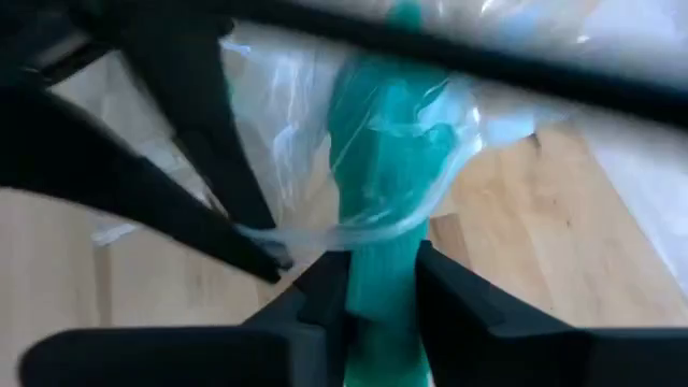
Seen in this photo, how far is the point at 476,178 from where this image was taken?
227 millimetres

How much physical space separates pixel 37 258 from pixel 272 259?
0.611 ft

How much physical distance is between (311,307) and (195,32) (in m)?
0.060

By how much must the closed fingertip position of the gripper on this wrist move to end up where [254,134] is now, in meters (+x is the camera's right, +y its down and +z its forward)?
(-0.071, -0.057, 0.112)

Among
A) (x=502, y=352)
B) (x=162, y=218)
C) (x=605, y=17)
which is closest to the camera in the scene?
(x=502, y=352)

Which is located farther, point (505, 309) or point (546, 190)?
point (546, 190)

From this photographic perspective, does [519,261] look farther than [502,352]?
Yes

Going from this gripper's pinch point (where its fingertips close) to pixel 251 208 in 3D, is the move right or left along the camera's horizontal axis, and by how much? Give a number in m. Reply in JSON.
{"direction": "left", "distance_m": 0.036}

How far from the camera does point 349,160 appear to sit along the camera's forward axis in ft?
0.301

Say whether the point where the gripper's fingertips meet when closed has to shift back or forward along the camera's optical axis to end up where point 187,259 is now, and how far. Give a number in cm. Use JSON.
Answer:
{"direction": "forward", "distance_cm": 9.3}

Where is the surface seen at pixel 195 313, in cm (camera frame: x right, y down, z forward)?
(-8.7, 6.7, 19.5)

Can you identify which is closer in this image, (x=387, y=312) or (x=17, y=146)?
(x=17, y=146)

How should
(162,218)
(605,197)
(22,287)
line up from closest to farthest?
(162,218) → (22,287) → (605,197)

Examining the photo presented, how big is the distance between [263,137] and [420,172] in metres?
0.156

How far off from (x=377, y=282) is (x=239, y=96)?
18.5 centimetres

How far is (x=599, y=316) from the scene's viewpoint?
211mm

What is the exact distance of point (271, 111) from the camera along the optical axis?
0.226 meters

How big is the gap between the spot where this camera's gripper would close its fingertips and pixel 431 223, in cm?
11.5

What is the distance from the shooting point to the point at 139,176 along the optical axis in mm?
73

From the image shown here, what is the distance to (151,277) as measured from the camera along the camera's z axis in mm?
198

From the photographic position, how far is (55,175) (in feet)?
0.211

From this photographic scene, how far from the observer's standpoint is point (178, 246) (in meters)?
0.203

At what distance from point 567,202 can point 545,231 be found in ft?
0.086

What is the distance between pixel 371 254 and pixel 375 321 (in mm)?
16

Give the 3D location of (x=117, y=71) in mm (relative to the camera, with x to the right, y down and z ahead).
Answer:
(-151, -81, 225)

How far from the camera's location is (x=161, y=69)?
0.229 feet

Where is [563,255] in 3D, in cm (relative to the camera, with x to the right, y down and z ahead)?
(13.5, 3.8, 21.9)
